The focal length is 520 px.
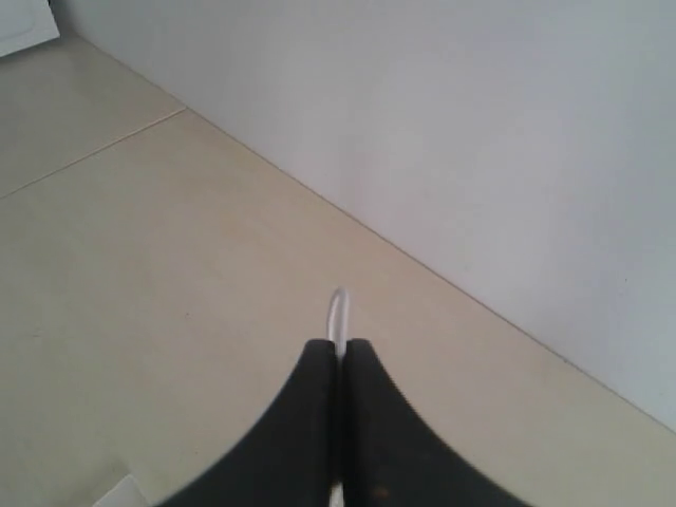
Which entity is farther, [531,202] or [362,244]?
[362,244]

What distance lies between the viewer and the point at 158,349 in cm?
63.3

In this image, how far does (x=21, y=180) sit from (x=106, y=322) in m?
0.33

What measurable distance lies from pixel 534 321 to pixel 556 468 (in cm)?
16.3

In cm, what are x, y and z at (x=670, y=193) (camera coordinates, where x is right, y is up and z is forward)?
(27.4, 3.2, 43.1)

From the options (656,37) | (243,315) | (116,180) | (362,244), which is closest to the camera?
(656,37)

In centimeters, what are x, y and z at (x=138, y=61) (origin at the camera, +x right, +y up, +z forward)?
(-37.8, 32.8, 100.5)

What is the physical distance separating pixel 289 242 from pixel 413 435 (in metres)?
0.68

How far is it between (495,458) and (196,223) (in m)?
0.50

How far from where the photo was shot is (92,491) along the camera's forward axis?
525mm

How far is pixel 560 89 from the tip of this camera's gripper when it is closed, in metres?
0.41

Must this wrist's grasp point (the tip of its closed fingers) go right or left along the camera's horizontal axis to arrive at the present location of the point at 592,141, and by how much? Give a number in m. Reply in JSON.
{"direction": "right", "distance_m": 0.221}

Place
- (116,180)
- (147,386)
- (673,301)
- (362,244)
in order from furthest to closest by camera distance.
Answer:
(116,180) > (362,244) > (147,386) > (673,301)

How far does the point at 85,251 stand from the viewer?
73.0cm

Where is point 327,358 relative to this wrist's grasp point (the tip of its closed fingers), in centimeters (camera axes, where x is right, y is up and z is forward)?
(-0.1, 0.7, -1.6)

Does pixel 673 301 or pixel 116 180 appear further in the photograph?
pixel 116 180

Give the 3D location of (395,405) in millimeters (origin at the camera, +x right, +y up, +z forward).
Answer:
(10, -29, 88)

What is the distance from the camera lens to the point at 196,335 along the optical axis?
64.7 centimetres

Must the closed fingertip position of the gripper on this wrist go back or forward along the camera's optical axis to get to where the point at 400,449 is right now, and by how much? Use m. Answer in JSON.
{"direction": "back", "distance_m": 0.046}

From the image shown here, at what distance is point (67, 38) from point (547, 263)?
1.07 meters

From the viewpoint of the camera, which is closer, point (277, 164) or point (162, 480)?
point (162, 480)

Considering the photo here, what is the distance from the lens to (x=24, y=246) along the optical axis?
2.403 ft

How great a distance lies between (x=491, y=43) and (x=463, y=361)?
36.4 cm

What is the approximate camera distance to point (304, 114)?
72.6 cm

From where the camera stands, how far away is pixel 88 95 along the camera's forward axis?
3.214 feet

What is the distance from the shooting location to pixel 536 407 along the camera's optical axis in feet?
1.96

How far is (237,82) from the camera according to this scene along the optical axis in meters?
0.80
